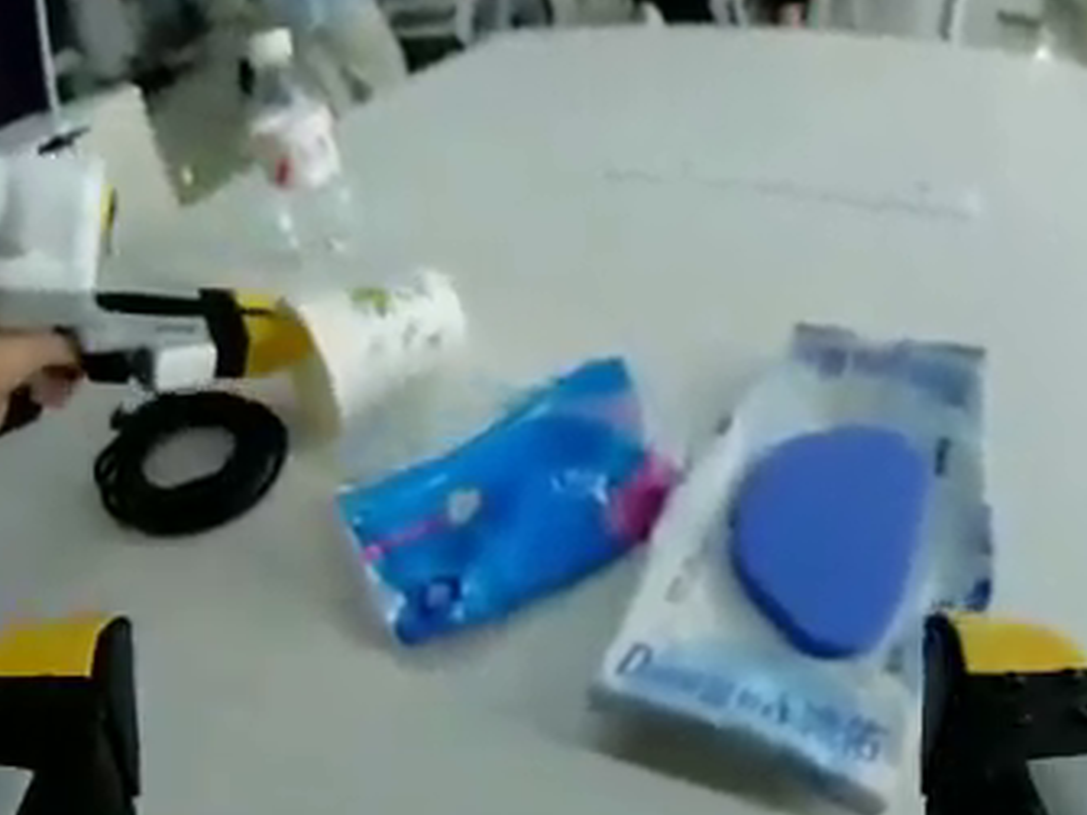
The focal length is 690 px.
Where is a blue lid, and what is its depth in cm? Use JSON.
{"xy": [807, 548], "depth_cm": 22.1}
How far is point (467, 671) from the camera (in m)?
0.221
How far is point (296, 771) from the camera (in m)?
0.192
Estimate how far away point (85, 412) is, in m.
0.394
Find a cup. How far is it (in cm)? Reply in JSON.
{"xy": [380, 341], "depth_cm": 31.2}
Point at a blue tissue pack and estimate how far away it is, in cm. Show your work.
Position in the image: (496, 493)
Edge pixels: (475, 434), (554, 593)
Span in the image = sqrt((554 - 475)^2 + (593 - 434)^2) = 178 px
Actual span: about 6.8 cm
Distance from the camera = focal length * actual span / span in the image = 690 * 6.8 / 178 = 26.4 cm
